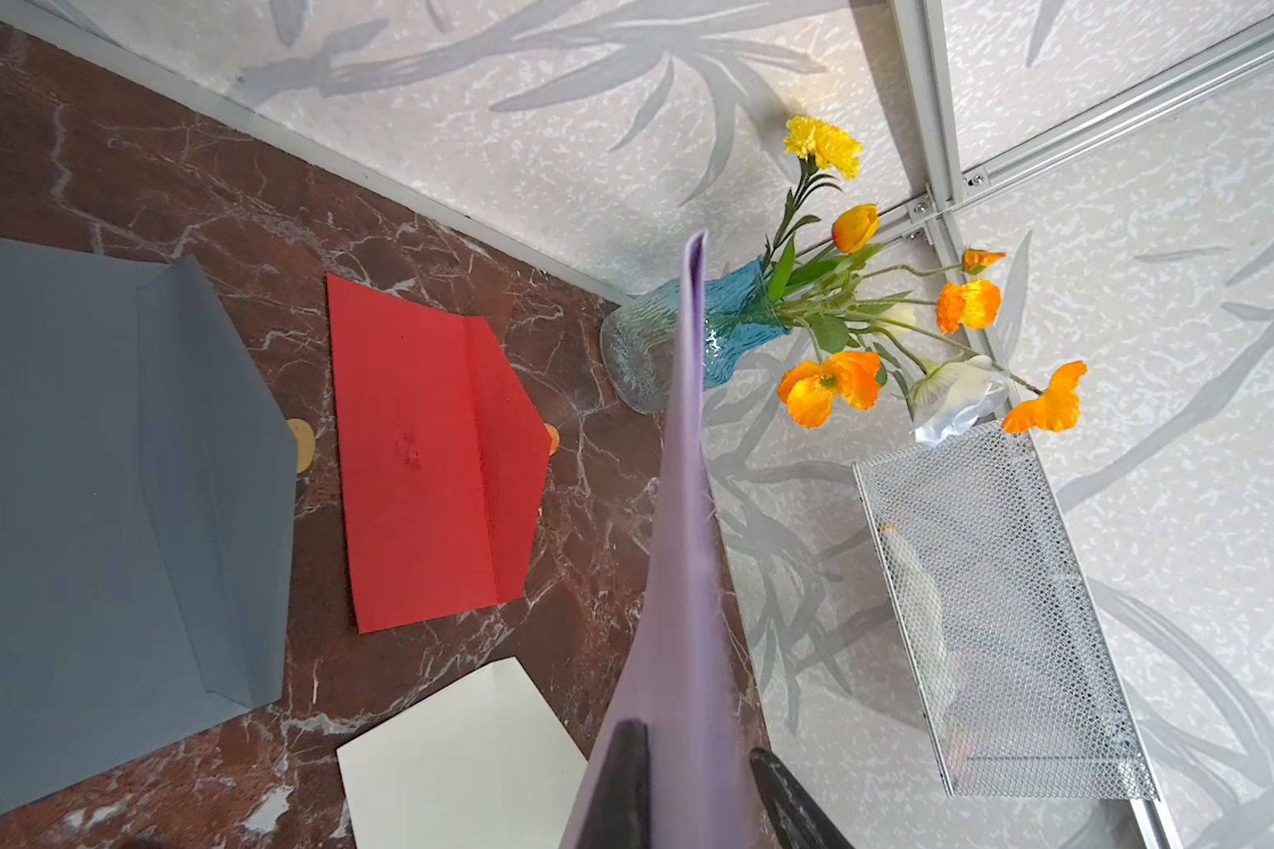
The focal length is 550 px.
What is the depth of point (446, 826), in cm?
33.4
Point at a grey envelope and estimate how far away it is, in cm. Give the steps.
Location: (41, 500)
Endpoints: (90, 254), (90, 777)
Size in the image = 777 − 254 = 523 px
Physical size ≈ 22.2 cm
Distance from the camera = focal length × physical size / size in the image = 550 × 22.2 / 523 = 23.3 cm
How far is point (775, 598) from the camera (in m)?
0.805
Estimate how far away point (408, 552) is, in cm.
36.3
